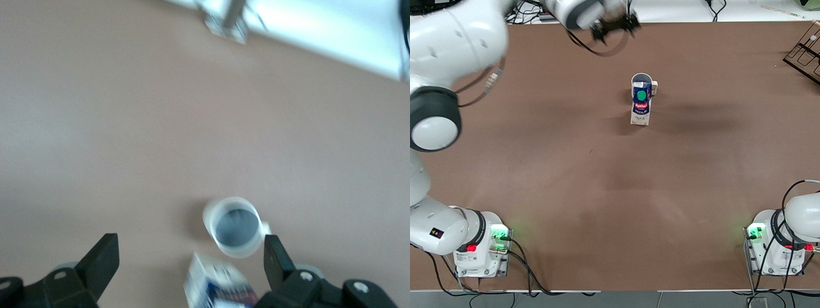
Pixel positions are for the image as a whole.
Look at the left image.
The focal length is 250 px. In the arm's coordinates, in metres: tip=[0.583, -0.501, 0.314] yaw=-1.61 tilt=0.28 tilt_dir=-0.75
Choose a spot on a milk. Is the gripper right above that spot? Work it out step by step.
Milk: at (222, 285)
Going straight down, the gripper lands at: (171, 210)
Error right in the image ≈ 0.071 m
Error up in the image ≈ -0.105 m
Image right, in the arm's axes = (cos(yaw), sin(yaw)) = (cos(-1.61), sin(-1.61)) = (-0.039, -0.999)
Image up, in the arm's axes = (-sin(yaw), cos(yaw)) = (0.999, -0.039)
Move = error right × image right + error up × image up = 0.071 × (-0.039, -0.999) + (-0.105) × (0.999, -0.039) = (-0.108, -0.067) m
New position = tip + move = (0.583, -0.501) + (-0.108, -0.067) = (0.475, -0.568) m
Length of the move = √((-0.108)² + (-0.067)²) = 0.127 m
Lined up (within 0.02 m)? 0.127 ≥ 0.02, so no
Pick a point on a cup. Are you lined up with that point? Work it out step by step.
Cup: at (236, 226)
Going straight down, the gripper lands at: (171, 210)
Error right in the image ≈ 0.108 m
Error up in the image ≈ -0.026 m
Image right, in the arm's axes = (cos(yaw), sin(yaw)) = (cos(-1.61), sin(-1.61)) = (-0.039, -0.999)
Image up, in the arm's axes = (-sin(yaw), cos(yaw)) = (0.999, -0.039)
Move = error right × image right + error up × image up = 0.108 × (-0.039, -0.999) + (-0.026) × (0.999, -0.039) = (-0.030, -0.107) m
New position = tip + move = (0.583, -0.501) + (-0.030, -0.107) = (0.553, -0.608) m
Length of the move = √((-0.030)² + (-0.107)²) = 0.111 m
Lined up (within 0.02 m)? 0.111 ≥ 0.02, so no
